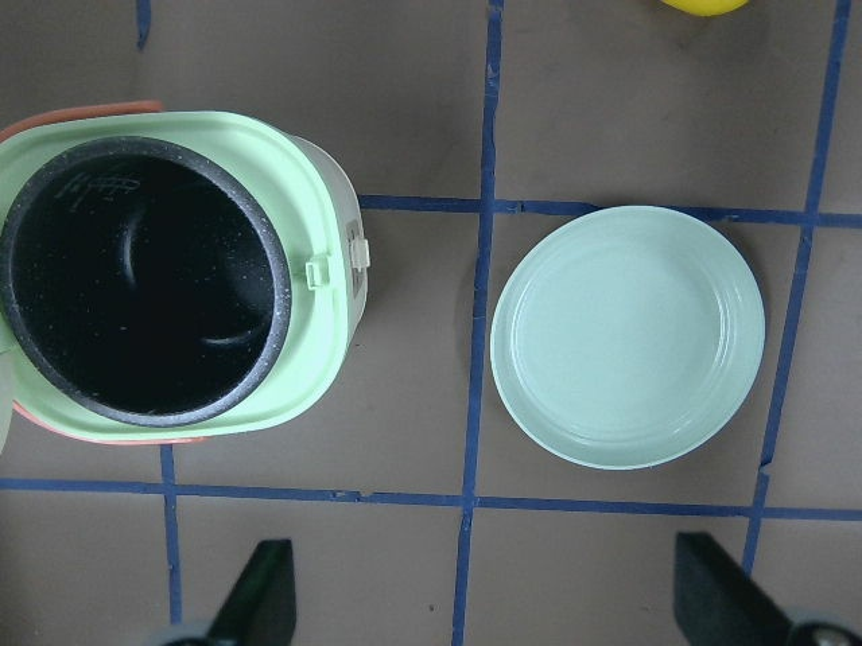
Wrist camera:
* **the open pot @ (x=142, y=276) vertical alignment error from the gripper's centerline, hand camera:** up: 0.07 m
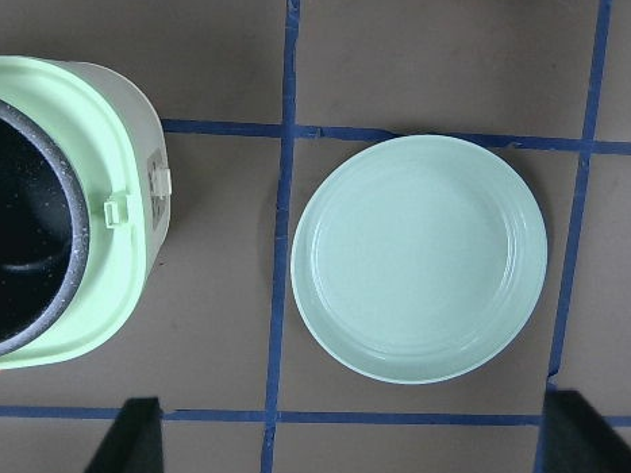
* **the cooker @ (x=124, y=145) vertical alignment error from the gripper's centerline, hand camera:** up: 0.06 m
